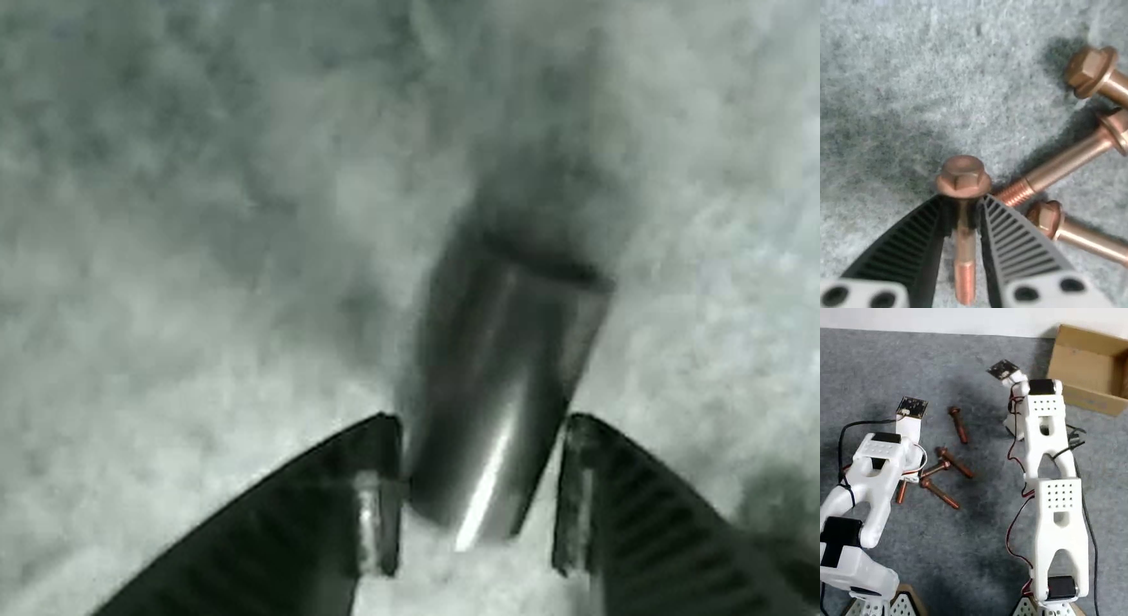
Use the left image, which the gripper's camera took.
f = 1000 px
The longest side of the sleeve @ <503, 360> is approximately 4 centimetres.
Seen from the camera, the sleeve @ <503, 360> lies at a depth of 12 centimetres.
